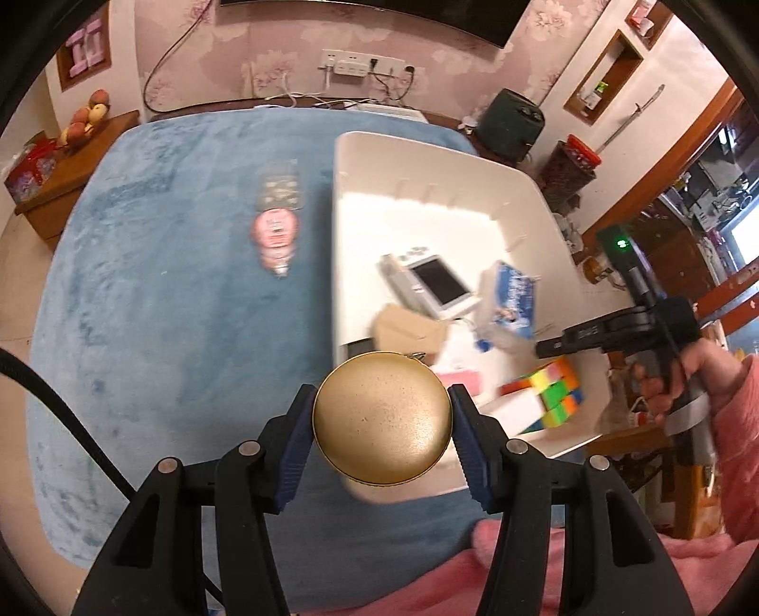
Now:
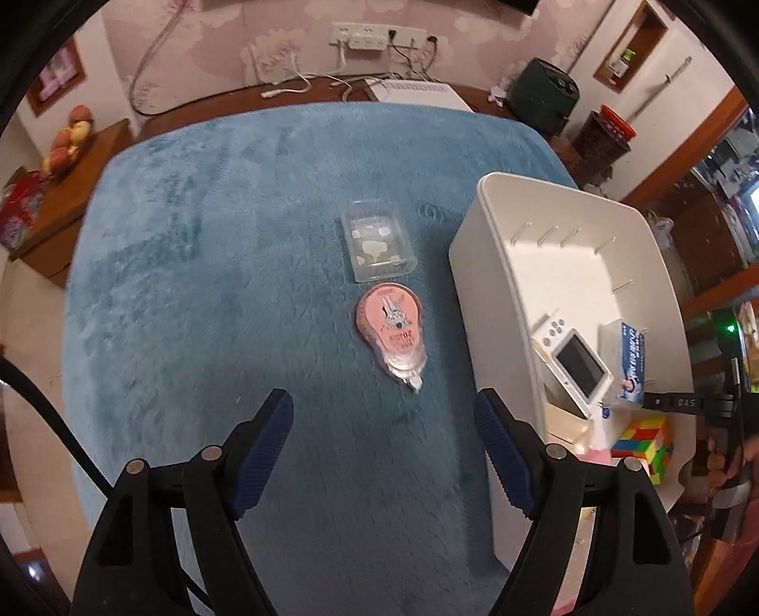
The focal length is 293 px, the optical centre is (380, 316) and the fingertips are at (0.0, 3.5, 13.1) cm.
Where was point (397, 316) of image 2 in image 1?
[277, 225]
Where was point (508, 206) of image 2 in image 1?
[375, 162]
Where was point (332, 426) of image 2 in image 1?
[218, 295]
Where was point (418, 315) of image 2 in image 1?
[293, 227]
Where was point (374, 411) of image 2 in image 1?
[250, 289]
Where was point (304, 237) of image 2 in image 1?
[237, 185]
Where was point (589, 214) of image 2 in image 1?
[474, 177]
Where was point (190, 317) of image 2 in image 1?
[151, 225]
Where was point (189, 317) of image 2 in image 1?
[150, 225]
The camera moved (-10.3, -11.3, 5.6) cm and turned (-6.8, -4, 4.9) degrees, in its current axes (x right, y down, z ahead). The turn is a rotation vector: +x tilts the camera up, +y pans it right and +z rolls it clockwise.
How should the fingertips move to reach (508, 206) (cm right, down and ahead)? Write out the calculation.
Same point in image 1: (375, 162)
Lens distortion: too large to triangulate
Depth ≈ 21.0 cm
Right of the camera ≈ 10.3 cm
Down from the camera ≈ -8.9 cm
Offset = (right, down, depth) − fingertips = (10.3, -8.9, 21.0) − (0.0, 3.5, 13.1) = (10.3, -12.4, 7.9) cm
Would the fingertips close on that exact spot? no
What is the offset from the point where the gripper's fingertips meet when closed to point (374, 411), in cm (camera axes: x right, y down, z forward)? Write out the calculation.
Same point in image 1: (250, 289)
Lens distortion: small
Corrected for the turn = (250, 289) rotated by (6.8, 4, -4.9) degrees = (269, 265)
Parallax in y = 265 − 411 = -146 px
Pixels from centre = 265 − 316 = -51 px
Depth = (focal length × move down − pixels from centre × move ahead) / parallax = (293 × (-11.3) − (-51) × 5.6) / (-146) = (-3310.9 − (-285.6)) / (-146) = -3025.3 / (-146) = 20.7 cm
Right of the camera ≈ -0.5 cm
Down from the camera ≈ 6.9 cm
Offset = (right, down, depth) − fingertips = (-0.5, 6.9, 20.7) − (0.0, 3.5, 13.1) = (-0.5, 3.4, 7.6) cm
Would the fingertips close on that exact spot? no
